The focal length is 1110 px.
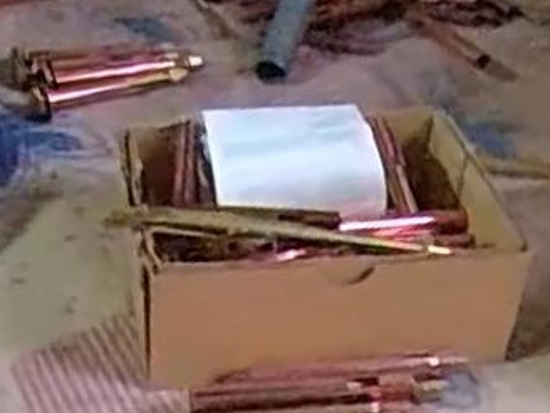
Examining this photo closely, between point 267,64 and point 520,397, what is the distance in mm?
299

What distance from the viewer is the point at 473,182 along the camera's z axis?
580mm

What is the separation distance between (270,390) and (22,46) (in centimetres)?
34.5

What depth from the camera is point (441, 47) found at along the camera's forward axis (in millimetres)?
793

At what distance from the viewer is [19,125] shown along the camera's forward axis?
2.270 ft

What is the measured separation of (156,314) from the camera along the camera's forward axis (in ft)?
1.667

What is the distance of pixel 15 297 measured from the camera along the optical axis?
23.42 inches

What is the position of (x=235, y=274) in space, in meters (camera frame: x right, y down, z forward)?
(-0.018, 0.030, 0.493)

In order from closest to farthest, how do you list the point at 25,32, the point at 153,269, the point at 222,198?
the point at 153,269
the point at 222,198
the point at 25,32

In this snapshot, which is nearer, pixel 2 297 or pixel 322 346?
pixel 322 346

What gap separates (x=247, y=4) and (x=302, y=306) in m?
0.353

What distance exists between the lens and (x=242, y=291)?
50.1cm

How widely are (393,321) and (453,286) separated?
0.032 m

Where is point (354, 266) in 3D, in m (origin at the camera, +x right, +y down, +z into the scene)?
(0.035, 0.027, 0.503)

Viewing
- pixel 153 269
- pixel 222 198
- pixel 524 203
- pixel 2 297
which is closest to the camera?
pixel 153 269

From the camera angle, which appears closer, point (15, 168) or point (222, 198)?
point (222, 198)

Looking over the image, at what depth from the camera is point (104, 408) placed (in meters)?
0.517

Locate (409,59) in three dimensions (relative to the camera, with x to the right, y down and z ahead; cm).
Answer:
(9.4, -10.3, 78.7)

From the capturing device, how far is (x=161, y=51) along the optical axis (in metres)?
0.764

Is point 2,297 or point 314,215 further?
point 2,297

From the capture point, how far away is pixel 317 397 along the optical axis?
1.668 ft

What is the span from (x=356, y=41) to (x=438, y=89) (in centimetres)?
7.6

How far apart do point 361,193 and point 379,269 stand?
0.070 metres
